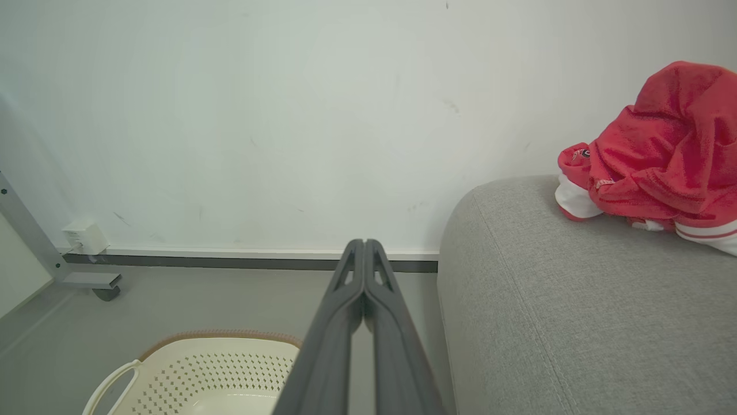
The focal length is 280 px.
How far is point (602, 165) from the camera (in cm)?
27.8
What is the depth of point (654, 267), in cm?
23.9
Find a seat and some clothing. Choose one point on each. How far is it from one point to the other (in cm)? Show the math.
Seat: pixel (576, 299), depth ≈ 24.1 cm
Clothing: pixel (662, 150), depth ≈ 24.6 cm
Difference in the image plane ≈ 16.5 cm
Depth difference = 24.6 - 24.1 = 0.5 cm
Total distance = √(difference in the image plane² + depth difference²) = √(16.5² + 0.5²) = 16.5 cm
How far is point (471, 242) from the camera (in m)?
0.387
